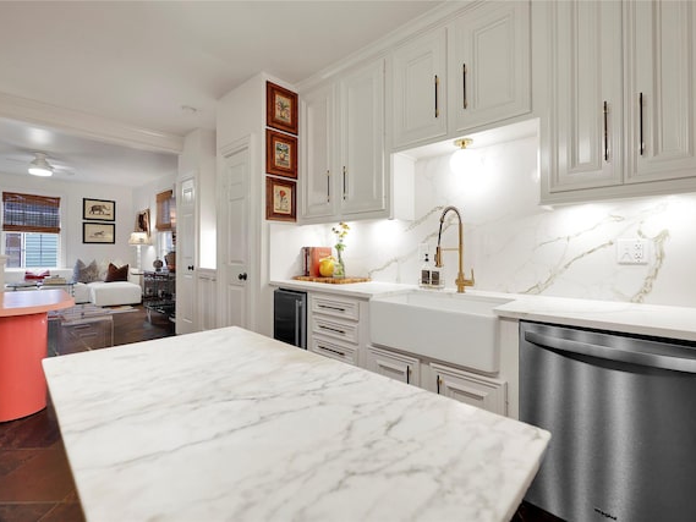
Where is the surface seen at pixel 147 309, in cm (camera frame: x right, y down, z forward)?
(-366, 89, 657)

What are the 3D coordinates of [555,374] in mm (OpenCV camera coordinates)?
(835, 455, 1387)

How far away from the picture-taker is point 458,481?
0.41 meters

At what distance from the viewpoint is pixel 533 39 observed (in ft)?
5.71

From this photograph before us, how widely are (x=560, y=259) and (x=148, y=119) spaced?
4395 mm

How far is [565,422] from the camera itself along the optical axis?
136 centimetres

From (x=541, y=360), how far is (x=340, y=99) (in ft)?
7.54

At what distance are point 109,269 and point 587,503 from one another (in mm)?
8275

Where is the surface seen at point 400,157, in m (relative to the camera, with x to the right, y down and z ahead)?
(0.37, -0.73, 2.47)

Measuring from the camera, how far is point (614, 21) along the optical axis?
1.51 m

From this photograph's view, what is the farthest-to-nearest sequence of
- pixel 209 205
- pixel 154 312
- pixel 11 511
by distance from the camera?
pixel 154 312, pixel 209 205, pixel 11 511

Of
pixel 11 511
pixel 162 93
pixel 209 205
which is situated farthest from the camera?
pixel 209 205

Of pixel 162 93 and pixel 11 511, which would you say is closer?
pixel 11 511

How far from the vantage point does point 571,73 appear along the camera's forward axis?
1622 millimetres

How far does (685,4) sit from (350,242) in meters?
2.34

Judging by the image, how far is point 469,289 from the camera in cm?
230

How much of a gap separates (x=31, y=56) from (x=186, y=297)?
284 cm

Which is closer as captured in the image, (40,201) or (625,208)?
(625,208)

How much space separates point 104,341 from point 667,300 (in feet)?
17.5

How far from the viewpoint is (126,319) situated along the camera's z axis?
5.90 meters

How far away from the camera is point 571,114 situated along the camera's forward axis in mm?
1629

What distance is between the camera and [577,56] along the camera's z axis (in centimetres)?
161

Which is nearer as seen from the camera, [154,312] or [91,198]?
[154,312]
